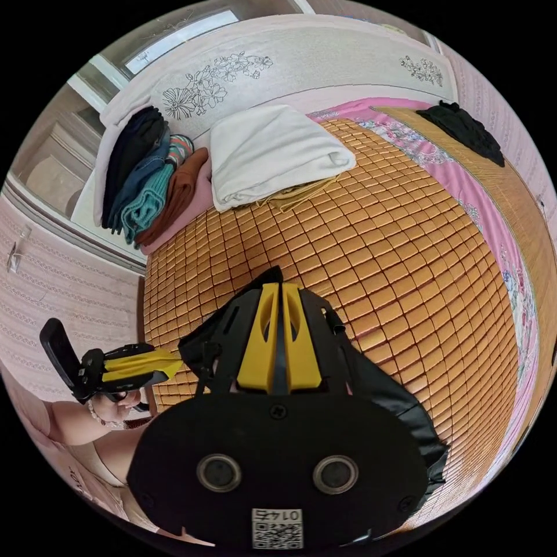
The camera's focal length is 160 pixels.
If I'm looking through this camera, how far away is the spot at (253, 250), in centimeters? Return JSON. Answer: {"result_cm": 25.9}
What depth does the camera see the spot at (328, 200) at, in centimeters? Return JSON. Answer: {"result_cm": 24.4}
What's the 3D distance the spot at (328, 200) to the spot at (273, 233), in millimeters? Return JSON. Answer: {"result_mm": 109}
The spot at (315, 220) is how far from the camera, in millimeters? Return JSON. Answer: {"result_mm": 239}
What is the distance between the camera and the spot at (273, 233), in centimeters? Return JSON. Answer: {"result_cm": 25.6}
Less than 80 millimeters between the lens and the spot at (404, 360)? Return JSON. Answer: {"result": false}
